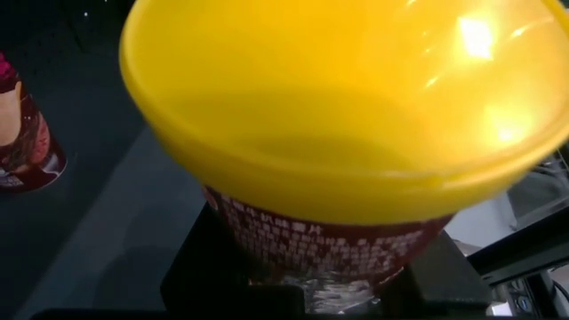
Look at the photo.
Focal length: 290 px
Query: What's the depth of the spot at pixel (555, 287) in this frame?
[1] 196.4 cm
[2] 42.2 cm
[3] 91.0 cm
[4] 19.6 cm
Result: 2
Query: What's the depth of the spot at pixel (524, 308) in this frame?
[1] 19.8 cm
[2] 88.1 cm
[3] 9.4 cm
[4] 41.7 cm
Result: 4
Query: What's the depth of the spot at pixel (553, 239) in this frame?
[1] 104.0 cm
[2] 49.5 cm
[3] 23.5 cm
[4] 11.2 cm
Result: 3
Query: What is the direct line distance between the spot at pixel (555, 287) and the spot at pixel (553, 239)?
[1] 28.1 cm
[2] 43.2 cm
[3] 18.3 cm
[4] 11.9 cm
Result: 1
